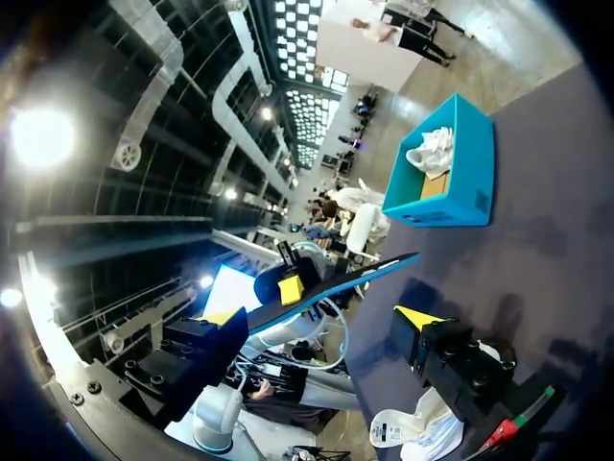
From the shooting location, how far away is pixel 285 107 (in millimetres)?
6912

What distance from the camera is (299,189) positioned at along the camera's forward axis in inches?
287.11

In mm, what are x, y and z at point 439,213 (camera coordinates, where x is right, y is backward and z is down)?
(282, -417, -53)

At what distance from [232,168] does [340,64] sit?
4.861 meters

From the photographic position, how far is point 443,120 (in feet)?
1.402

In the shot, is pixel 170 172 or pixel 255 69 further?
pixel 255 69

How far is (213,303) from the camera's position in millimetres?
1704

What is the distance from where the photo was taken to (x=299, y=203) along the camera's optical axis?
23.941ft

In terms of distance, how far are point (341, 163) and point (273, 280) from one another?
733.2cm

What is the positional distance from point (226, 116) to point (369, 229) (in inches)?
222.65

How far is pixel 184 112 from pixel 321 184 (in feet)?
17.258

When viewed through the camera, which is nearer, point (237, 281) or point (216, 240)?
point (237, 281)

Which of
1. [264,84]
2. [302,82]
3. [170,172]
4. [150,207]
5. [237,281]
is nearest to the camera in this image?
[237,281]

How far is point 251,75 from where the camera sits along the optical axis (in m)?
4.625

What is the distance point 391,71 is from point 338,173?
4.079 m

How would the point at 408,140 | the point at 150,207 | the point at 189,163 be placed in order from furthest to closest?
the point at 189,163
the point at 150,207
the point at 408,140

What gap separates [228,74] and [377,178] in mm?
4958

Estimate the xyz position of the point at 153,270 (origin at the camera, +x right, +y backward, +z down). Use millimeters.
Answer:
(-4634, -4106, 944)

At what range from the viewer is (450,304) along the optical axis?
1.224 feet

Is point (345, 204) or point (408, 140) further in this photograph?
point (345, 204)

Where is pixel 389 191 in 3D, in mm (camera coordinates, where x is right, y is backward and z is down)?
(245, -674, -158)

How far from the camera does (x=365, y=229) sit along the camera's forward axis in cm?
163.8

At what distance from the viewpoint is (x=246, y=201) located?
24.271 feet
